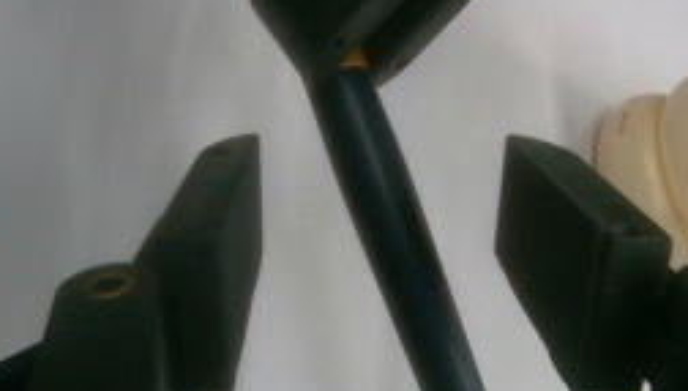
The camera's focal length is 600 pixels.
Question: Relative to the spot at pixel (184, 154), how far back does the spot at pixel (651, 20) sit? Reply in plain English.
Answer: The spot at pixel (651, 20) sits 23 cm further back.

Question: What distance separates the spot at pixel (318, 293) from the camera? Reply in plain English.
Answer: 18 cm from the camera.

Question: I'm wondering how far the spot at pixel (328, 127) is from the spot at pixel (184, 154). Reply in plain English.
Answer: 7 cm

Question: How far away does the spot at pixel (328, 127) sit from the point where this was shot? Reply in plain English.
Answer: The depth is 11 cm.

